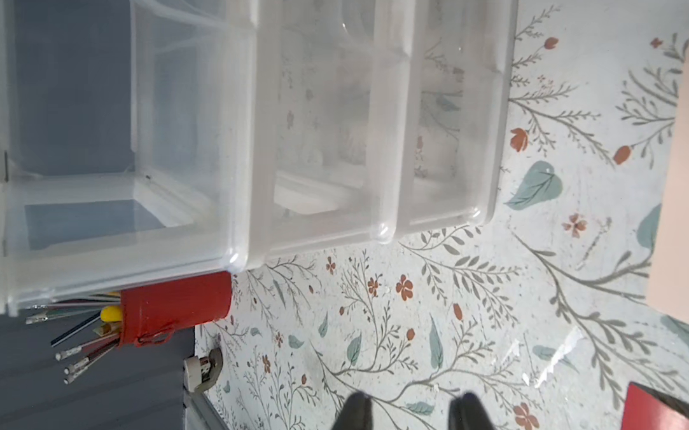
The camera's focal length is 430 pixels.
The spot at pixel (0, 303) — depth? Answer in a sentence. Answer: Along the camera's viewing axis, the spot at pixel (0, 303) is 0.121 meters out.
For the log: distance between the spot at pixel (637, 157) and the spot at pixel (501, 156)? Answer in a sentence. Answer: distance from the spot at pixel (637, 157) to the spot at pixel (501, 156) is roughly 0.069 meters
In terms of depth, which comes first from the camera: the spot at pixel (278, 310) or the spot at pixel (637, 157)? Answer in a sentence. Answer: Comparing the spot at pixel (278, 310) with the spot at pixel (637, 157), the nearer to the camera is the spot at pixel (637, 157).
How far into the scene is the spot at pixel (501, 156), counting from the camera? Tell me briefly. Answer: The spot at pixel (501, 156) sits 0.220 meters from the camera.
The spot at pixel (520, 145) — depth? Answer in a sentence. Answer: As far as I can tell, the spot at pixel (520, 145) is 0.209 meters from the camera.
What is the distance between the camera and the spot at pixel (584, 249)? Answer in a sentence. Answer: The range from the camera to the spot at pixel (584, 249) is 0.186 meters.
